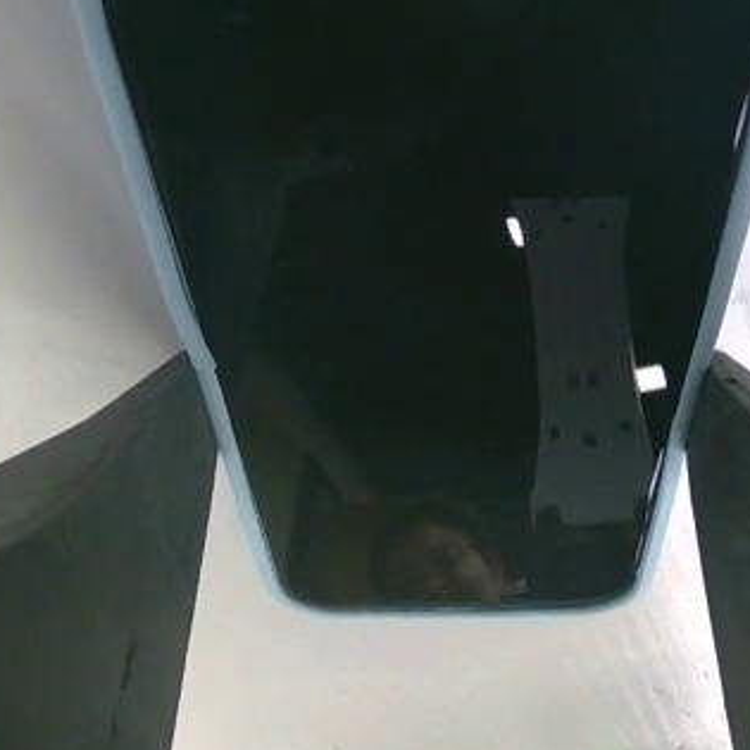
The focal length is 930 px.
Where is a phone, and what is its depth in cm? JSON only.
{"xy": [439, 153], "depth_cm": 10.9}
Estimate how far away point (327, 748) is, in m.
0.261
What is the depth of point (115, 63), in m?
0.099
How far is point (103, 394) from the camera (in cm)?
15.4
